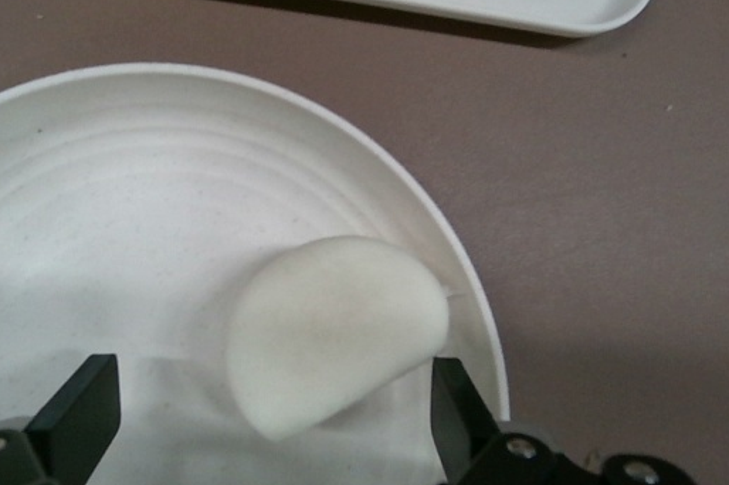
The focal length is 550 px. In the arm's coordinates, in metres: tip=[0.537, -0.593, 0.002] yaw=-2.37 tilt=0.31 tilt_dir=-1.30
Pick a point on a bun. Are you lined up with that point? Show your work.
Bun: at (334, 333)
Going straight down, the gripper lands at: (274, 391)
Gap right in the picture ~ 0.012 m
Gap up in the picture ~ 0.019 m
Picture right, in the arm's axes = (cos(yaw), sin(yaw)) = (cos(-2.37), sin(-2.37)) = (-0.717, -0.697)
Picture up, in the arm's axes = (-sin(yaw), cos(yaw)) = (0.697, -0.717)
Move = gap right * picture right + gap up * picture up = 0.012 * (-0.717, -0.697) + 0.019 * (0.697, -0.717) = (0.005, -0.022) m
New position = tip + move = (0.537, -0.593) + (0.005, -0.022) = (0.542, -0.615) m
Distance to move = sqrt(0.005**2 + (-0.022)**2) = 0.023 m
Lined up (within 0.02 m)? 0.023 >= 0.02, so no
